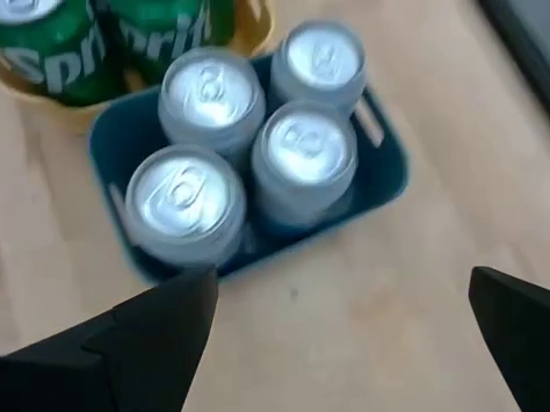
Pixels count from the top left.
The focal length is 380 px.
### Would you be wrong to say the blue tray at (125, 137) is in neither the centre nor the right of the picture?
No

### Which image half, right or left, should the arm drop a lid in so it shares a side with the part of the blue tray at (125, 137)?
Left

